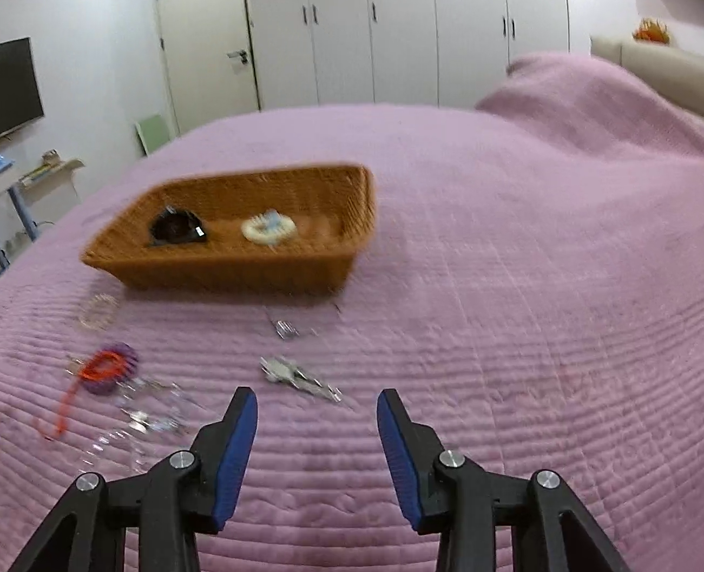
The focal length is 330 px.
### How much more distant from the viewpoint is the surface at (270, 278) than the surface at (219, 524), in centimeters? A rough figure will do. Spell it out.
Twenty-two centimetres.

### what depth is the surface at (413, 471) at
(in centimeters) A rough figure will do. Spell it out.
Seven centimetres.

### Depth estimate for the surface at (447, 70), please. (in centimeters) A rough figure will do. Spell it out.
One hundred seventy-three centimetres.

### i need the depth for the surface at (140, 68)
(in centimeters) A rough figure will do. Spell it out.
One hundred eighty-five centimetres.

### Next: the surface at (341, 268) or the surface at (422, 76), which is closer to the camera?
The surface at (341, 268).

